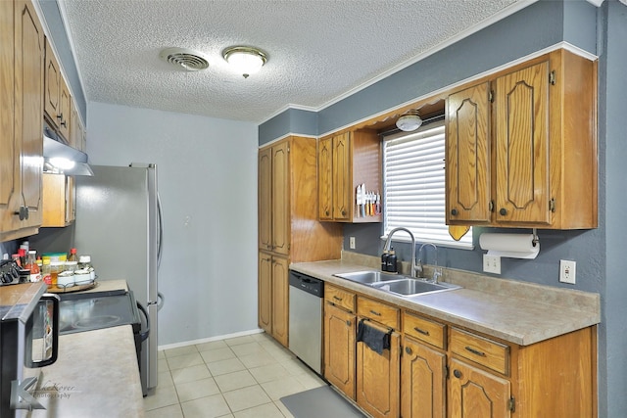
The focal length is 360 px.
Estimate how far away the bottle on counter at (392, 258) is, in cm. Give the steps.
Endpoints: (392, 247), (393, 272)
True size ~ 20.3 cm
Size in pixels = sqrt((393 - 392)**2 + (272 - 247)**2) = 25 px
Distance = focal length * true size / size in pixels = 360 * 20.3 / 25 = 292.3 cm
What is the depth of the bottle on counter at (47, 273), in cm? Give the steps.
Endpoints: (45, 256), (47, 286)
True size ~ 19.1 cm
Size in pixels = sqrt((47 - 45)**2 + (286 - 256)**2) = 30 px
Distance = focal length * true size / size in pixels = 360 * 19.1 / 30 = 229.2 cm
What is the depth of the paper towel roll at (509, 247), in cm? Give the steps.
Endpoints: (479, 245), (540, 246)
True size ~ 34.3 cm
Size in pixels = sqrt((540 - 479)**2 + (246 - 245)**2) = 61 px
Distance = focal length * true size / size in pixels = 360 * 34.3 / 61 = 202.4 cm
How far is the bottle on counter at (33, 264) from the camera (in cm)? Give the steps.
Endpoints: (29, 250), (35, 282)
True size ~ 19.0 cm
Size in pixels = sqrt((35 - 29)**2 + (282 - 250)**2) = 33 px
Distance = focal length * true size / size in pixels = 360 * 19.0 / 33 = 207.3 cm
